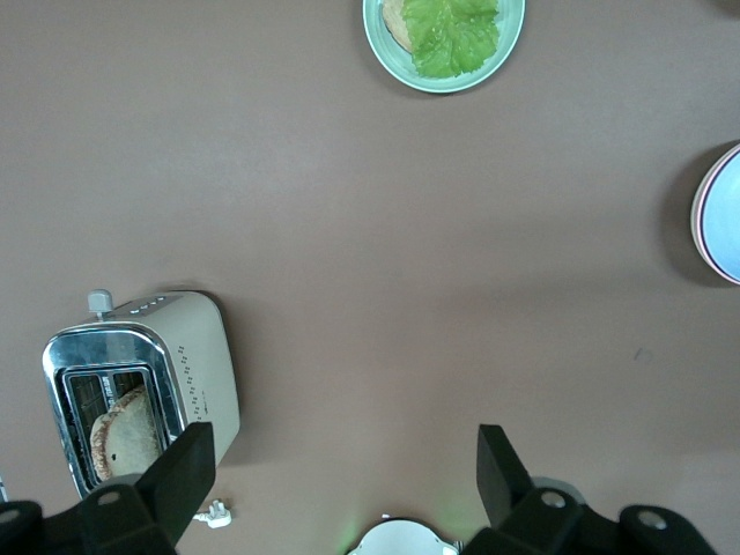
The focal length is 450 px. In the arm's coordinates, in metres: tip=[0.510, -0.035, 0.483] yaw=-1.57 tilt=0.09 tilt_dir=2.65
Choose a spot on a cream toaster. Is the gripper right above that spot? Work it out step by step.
Cream toaster: pixel (157, 349)
Spot straight below the gripper: (381, 268)
Offset right in the picture ≈ -0.246 m
Offset up in the picture ≈ -0.064 m
Picture right, in the arm's axes = (cos(yaw), sin(yaw)) = (cos(-1.57), sin(-1.57)) = (0.001, -1.000)
Picture up, in the arm's axes = (-sin(yaw), cos(yaw)) = (1.000, 0.001)
Move = offset right · picture right + offset up · picture up = -0.246 · (0.001, -1.000) + (-0.064) · (1.000, 0.001) = (-0.064, 0.246) m
Target = tip + move = (0.510, -0.035) + (-0.064, 0.246) = (0.446, 0.211) m
Length of the move = √((-0.064)² + 0.246²) = 0.254 m
Lined up (within 0.02 m)? 0.254 ≥ 0.02, so no
